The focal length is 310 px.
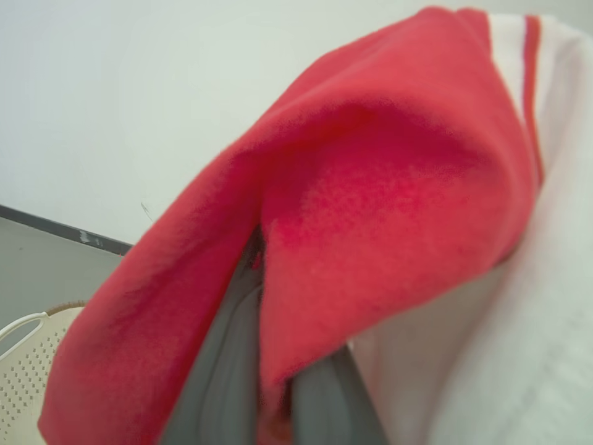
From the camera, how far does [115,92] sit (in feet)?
1.811

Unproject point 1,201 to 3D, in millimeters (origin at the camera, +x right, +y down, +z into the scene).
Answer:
(-856, -62, 770)

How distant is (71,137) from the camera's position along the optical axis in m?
0.623

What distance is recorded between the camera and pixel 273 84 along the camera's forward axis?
500mm

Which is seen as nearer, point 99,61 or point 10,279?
point 99,61

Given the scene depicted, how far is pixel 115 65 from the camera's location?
0.525 metres

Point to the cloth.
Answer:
[357,204]

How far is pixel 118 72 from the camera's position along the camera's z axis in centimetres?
53.1

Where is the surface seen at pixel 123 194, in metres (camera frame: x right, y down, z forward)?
(-0.406, -0.065, 0.677)

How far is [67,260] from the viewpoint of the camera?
72.1cm

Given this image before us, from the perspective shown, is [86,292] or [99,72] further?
[86,292]

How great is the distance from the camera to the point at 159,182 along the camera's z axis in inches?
25.20

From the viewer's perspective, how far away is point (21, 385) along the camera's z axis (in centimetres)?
41.5

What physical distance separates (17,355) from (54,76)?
531mm

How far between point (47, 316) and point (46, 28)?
536 mm

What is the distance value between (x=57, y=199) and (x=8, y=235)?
0.646ft

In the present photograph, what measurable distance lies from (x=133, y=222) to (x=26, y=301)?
11.35 inches
